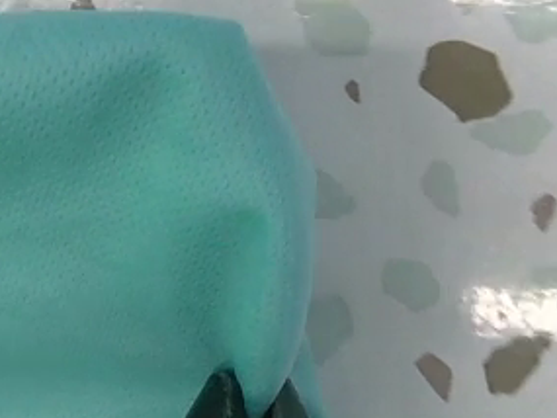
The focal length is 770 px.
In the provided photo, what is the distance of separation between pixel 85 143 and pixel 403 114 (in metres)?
0.08

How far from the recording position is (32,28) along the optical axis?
13.1 centimetres

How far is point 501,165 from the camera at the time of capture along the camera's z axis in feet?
0.60

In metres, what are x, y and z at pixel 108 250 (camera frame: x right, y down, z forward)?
(-0.033, 0.008, 0.149)

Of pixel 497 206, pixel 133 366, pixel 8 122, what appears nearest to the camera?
pixel 8 122

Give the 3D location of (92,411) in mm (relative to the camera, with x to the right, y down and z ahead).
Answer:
(-42, 45, 167)

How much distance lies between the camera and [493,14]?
0.575ft

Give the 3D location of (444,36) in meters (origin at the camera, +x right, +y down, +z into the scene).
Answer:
(0.037, -0.038, 0.178)

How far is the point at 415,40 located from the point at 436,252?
5.0 centimetres

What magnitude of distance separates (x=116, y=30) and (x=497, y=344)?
0.391 feet

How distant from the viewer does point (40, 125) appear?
132mm

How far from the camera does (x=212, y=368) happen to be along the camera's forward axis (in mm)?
156

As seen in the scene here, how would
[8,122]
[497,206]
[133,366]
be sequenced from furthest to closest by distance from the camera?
1. [497,206]
2. [133,366]
3. [8,122]

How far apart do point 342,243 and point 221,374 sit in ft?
0.20

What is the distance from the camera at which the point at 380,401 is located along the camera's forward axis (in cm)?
19.8

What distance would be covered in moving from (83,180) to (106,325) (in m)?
0.03

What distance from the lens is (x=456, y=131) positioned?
0.595 feet

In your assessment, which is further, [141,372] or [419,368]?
[419,368]

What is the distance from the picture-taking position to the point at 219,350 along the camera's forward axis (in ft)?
0.50

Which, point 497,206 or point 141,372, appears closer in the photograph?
point 141,372

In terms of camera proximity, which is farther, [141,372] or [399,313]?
[399,313]

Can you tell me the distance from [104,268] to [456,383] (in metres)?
0.10

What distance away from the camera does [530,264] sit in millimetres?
186
